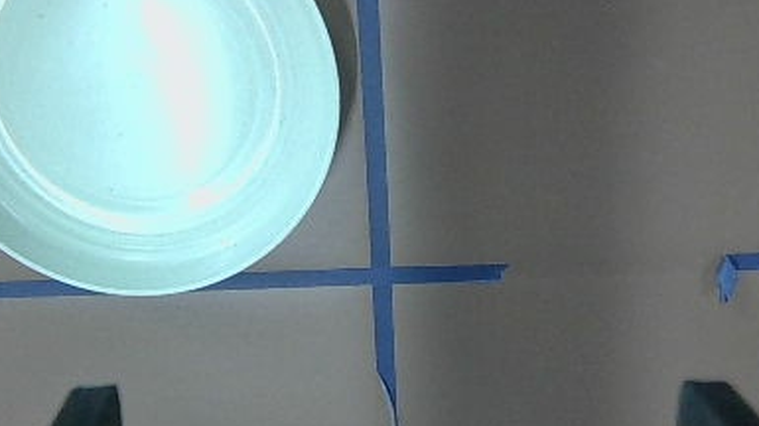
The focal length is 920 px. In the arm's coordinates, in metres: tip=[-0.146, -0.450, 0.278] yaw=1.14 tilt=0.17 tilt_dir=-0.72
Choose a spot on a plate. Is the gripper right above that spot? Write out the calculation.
Plate: at (121, 73)
Going straight down, the gripper lands at: (397, 42)
Error right in the image ≈ -0.126 m
Error up in the image ≈ -0.012 m
Image right, in the arm's axes = (cos(yaw), sin(yaw)) = (cos(1.14), sin(1.14)) = (0.418, 0.909)
Image up, in the arm's axes = (-sin(yaw), cos(yaw)) = (-0.909, 0.418)
Move = error right × image right + error up × image up = -0.126 × (0.418, 0.909) + (-0.012) × (-0.909, 0.418) = (-0.042, -0.120) m
Goal = tip + move = (-0.146, -0.450) + (-0.042, -0.120) = (-0.188, -0.570) m
Distance to move = √((-0.042)² + (-0.120)²) = 0.127 m
Lined up (within 0.02 m)? 0.127 ≥ 0.02, so no
